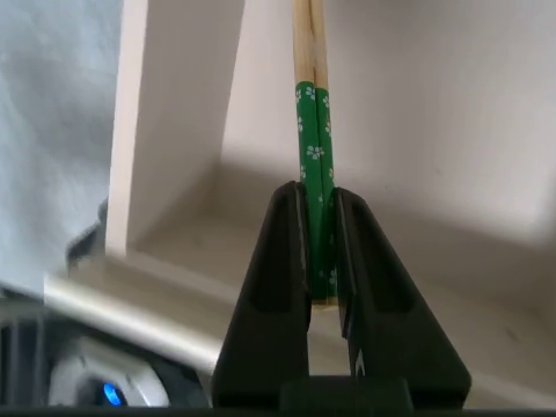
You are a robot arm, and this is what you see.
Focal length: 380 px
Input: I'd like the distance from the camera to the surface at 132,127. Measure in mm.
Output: Approximately 256 millimetres.
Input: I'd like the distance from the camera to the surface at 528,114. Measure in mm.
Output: Approximately 310 millimetres.
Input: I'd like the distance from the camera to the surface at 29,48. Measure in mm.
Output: Approximately 906 millimetres.
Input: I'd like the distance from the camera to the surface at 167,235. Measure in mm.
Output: Approximately 325 millimetres.
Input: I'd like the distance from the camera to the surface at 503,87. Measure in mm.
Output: Approximately 311 millimetres.
